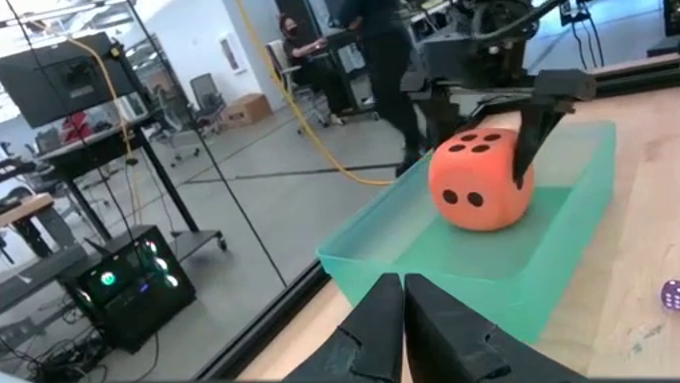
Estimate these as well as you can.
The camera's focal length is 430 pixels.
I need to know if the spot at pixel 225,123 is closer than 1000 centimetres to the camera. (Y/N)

Y.

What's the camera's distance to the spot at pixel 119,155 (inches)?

Roughly 97.7 inches.

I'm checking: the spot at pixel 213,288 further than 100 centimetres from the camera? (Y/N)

Y.

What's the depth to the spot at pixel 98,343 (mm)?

Roughly 2156 millimetres.

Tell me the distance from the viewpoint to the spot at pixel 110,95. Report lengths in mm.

Roughly 2391 millimetres.

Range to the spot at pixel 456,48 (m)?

Roughly 0.367 metres.

